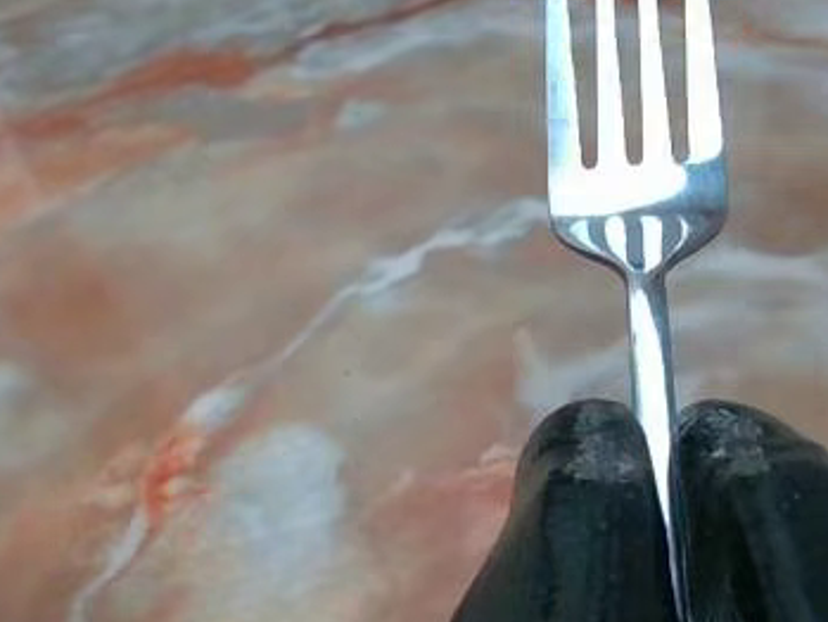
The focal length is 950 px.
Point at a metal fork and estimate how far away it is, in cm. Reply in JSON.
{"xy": [639, 217], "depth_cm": 12.2}
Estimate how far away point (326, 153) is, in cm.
30.7
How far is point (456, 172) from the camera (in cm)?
28.6
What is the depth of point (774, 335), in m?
0.210
